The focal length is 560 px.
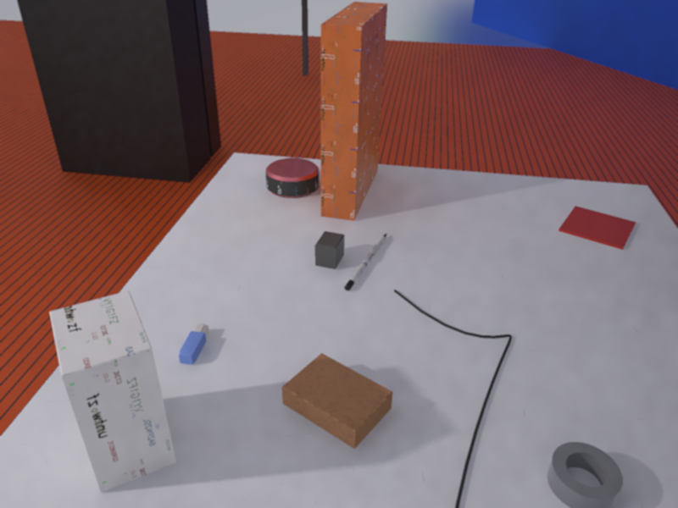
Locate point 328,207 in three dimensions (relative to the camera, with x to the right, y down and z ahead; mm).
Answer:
(-15, -67, 821)

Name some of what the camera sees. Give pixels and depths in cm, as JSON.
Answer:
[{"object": "box", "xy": [337, 399], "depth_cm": 50.0}, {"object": "tile", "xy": [597, 227], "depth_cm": 81.1}, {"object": "pen", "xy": [364, 263], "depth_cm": 71.4}]

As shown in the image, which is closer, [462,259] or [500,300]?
[500,300]

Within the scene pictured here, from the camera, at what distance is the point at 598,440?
1.627 ft

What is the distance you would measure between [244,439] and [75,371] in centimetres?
16.7

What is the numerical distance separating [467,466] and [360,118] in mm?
466

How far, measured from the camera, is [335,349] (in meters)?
0.59

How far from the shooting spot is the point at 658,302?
668 millimetres

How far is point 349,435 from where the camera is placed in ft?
1.57

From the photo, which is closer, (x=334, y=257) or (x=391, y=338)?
(x=391, y=338)

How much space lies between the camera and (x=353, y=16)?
73.5 cm

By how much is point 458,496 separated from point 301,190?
1.770 ft

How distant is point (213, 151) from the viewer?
8.906 ft

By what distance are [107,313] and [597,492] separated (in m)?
0.40

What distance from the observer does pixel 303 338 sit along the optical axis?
1.980 ft

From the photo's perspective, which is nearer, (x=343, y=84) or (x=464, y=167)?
(x=343, y=84)

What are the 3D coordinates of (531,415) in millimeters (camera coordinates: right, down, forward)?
(177, 148, 519)

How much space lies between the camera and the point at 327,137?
2.507 ft
